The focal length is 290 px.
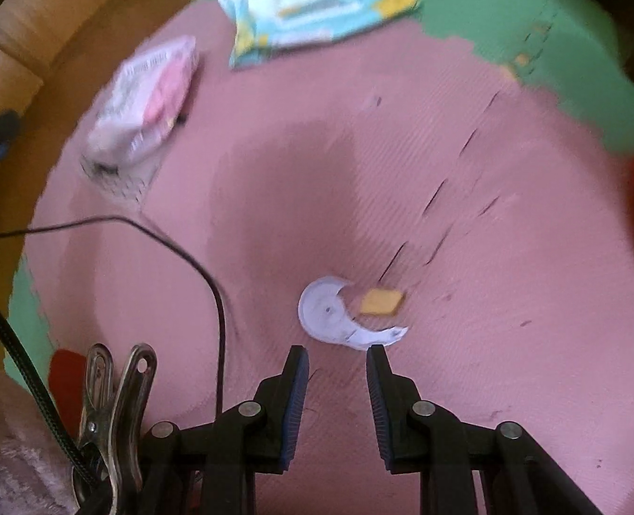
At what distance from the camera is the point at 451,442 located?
0.058 metres

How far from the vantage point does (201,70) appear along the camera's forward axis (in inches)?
10.28

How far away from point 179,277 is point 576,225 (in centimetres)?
31.0

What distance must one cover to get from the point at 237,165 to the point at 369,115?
109 mm

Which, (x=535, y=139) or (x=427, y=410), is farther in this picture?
(x=535, y=139)

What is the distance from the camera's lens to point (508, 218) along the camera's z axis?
0.165 metres

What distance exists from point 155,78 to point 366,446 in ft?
1.089

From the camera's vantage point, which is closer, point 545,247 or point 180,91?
point 545,247

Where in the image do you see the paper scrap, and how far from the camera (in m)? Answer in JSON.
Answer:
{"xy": [339, 316], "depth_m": 0.180}

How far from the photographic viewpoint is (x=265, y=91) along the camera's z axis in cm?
22.9

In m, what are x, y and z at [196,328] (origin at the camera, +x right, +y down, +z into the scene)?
(-0.091, 0.052, 0.201)

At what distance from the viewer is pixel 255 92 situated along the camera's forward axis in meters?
0.231

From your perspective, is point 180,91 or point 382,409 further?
point 180,91

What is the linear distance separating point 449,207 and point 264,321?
0.145m

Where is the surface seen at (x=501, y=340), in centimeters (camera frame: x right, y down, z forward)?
(11.7, 5.2, 15.3)

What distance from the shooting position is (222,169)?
0.221 m

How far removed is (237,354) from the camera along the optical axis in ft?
0.624

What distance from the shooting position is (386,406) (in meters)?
0.079
